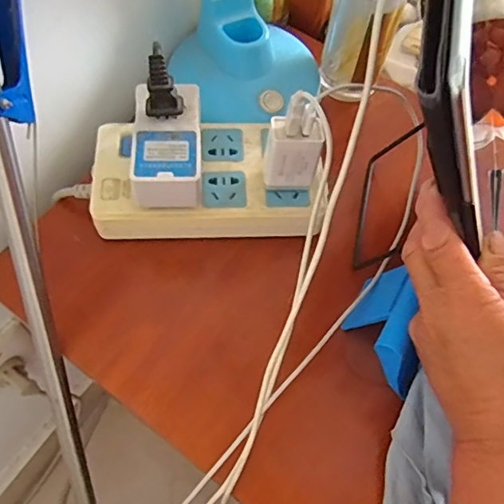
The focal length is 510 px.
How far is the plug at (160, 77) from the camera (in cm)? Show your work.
Edges: (157, 41), (153, 117)
True size ≈ 5.3 cm
Apparent size = √((157 - 153)² + (117 - 41)²) = 76 px
Depth = focal length · true size / apparent size = 510 · 5.3 / 76 = 35.6 cm
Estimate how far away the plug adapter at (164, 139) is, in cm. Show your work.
Edges: (174, 85), (174, 208)
True size ≈ 9.2 cm
Apparent size = 208 - 85 = 123 px
Depth = focal length · true size / apparent size = 510 · 9.2 / 123 = 38.1 cm
